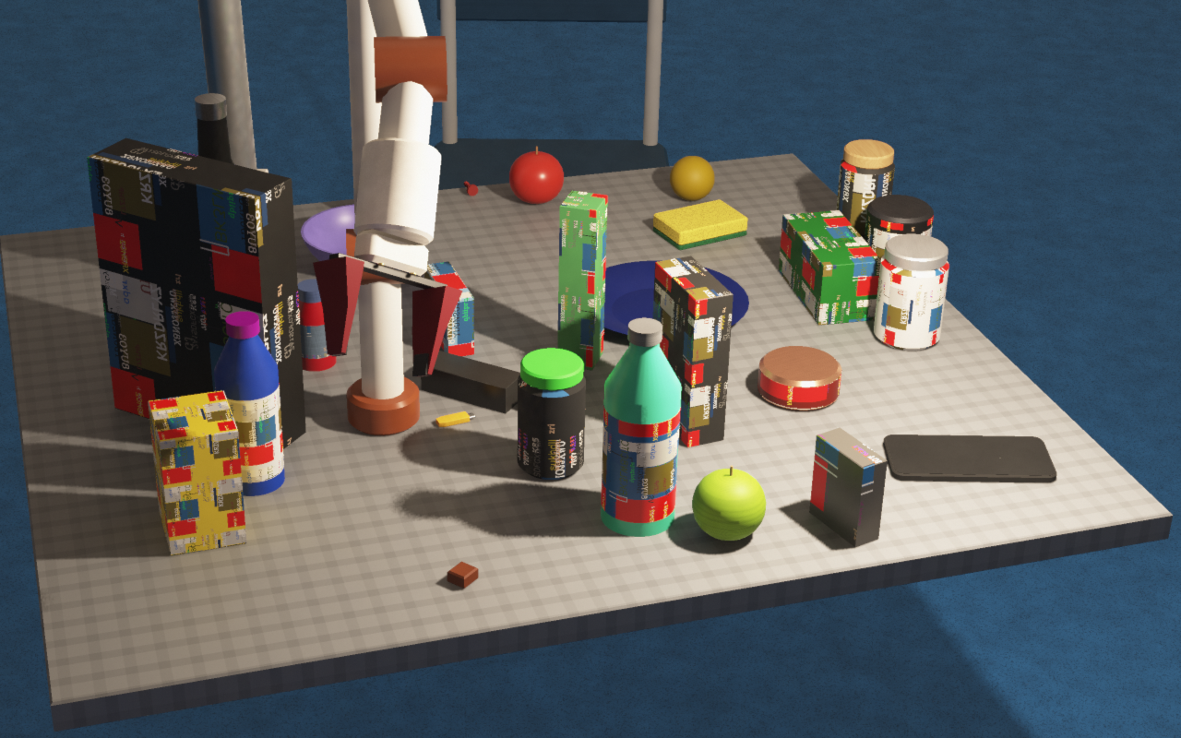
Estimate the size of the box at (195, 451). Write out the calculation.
Physical span ≈ 13.9 cm
Edges: (190, 394), (206, 549)
Apparent span = √((206 − 190)² + (549 − 394)²) = 156 px
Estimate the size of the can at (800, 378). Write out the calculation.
Physical span ≈ 8.3 cm
Edges: (758, 378), (840, 378)
Apparent span = 840 − 758 = 82 px
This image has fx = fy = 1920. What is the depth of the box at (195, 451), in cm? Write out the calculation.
Distance from the camera = focal length × physical span / apparent span = 1920 × 13.9 / 156 = 171.1 cm
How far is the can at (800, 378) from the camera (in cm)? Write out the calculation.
Distance from the camera = focal length × physical span / apparent span = 1920 × 8.3 / 82 = 194.3 cm
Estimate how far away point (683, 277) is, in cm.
186.1
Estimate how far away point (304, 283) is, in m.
1.99
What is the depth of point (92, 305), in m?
2.14
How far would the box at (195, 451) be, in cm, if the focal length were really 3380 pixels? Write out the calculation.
Distance from the camera = focal length × physical span / apparent span = 3380 × 13.9 / 156 = 301.2 cm
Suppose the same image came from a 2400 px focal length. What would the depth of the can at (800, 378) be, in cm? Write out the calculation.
Distance from the camera = focal length × physical span / apparent span = 2400 × 8.3 / 82 = 242.9 cm
